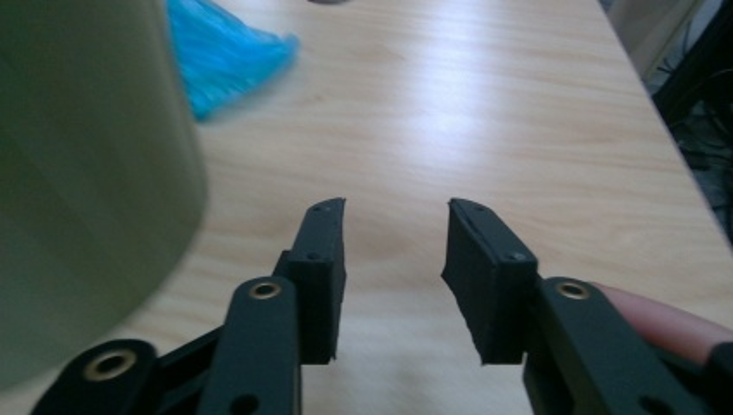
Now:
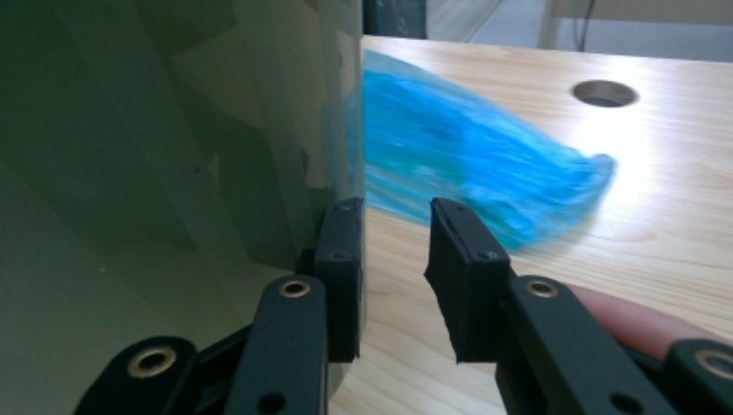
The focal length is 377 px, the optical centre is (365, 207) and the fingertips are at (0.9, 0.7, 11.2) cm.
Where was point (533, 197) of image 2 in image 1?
[214, 73]
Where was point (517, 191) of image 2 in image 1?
[198, 68]
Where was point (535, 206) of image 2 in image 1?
[215, 81]
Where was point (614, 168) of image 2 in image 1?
[297, 46]
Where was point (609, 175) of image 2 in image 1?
[290, 51]
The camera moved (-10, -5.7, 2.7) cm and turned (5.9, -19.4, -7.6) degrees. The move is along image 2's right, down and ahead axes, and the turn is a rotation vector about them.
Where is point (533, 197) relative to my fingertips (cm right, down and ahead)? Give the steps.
In image 1: (214, 73)
Lens distortion: small
With the camera's turn undone = (214, 73) rotated by (-5.9, 19.4, 7.6) degrees = (366, 114)
Disparity in x = 366 - 533 = -167 px
Pixels from centre = 366 - 365 = 1 px
Depth = (focal length · move right - pixels from centre · move ahead) / disparity = (377 · (-10) - 1 · 2.7) / (-167) = (-3770 - 2.7) / (-167) = -3772.7 / (-167) = 22.6 cm
Right of the camera = (x - centre x) · depth / focal length = (533 - 365) · 22.6 / 377 = 10.1 cm
Down from the camera = (y - centre y) · depth / focal length = (197 - 207) · 22.6 / 377 = -0.6 cm
From the fingertips = (right, down, depth) - fingertips = (10.1, -0.6, 22.6) - (0.9, 0.7, 11.2) = (9.2, -1.3, 11.4) cm
Between the fingers? no
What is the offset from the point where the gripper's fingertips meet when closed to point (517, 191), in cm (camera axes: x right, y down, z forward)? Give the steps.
In image 1: (198, 68)
Lens distortion: small
With the camera's turn undone = (198, 68) rotated by (-5.9, 19.4, 7.6) degrees = (353, 109)
Disparity in x = 353 - 517 = -164 px
Pixels from centre = 353 - 365 = -12 px
Depth = (focal length · move right - pixels from centre · move ahead) / disparity = (377 · (-10) - (-12) · 2.7) / (-164) = (-3770 - (-32.4)) / (-164) = -3737.6 / (-164) = 22.8 cm
Right of the camera = (x - centre x) · depth / focal length = (517 - 365) · 22.8 / 377 = 9.2 cm
Down from the camera = (y - centre y) · depth / focal length = (191 - 207) · 22.8 / 377 = -1.0 cm
From the fingertips = (right, down, depth) - fingertips = (9.2, -1.0, 22.8) - (0.9, 0.7, 11.2) = (8.3, -1.7, 11.6) cm
Between the fingers? no
